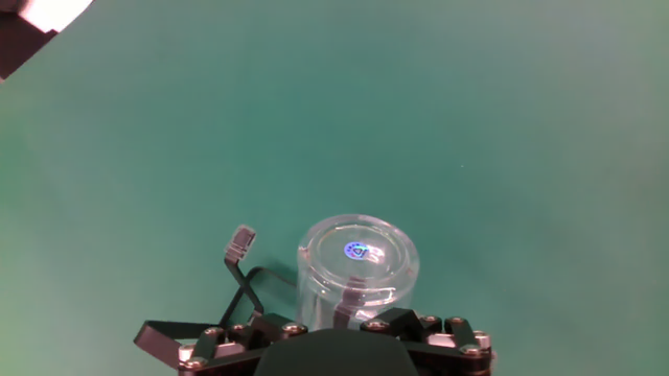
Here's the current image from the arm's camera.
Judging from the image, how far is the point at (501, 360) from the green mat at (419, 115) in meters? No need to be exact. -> 0.23 m
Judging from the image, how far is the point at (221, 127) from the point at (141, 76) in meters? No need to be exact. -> 0.10 m
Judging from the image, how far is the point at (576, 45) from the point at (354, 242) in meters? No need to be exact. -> 0.33 m
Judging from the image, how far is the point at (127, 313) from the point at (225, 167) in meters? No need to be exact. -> 0.16 m
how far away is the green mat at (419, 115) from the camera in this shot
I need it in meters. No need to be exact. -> 0.45 m
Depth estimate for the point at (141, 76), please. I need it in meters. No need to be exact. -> 0.48 m
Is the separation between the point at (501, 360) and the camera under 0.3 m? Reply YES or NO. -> NO
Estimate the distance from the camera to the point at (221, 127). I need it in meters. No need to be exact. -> 0.46 m
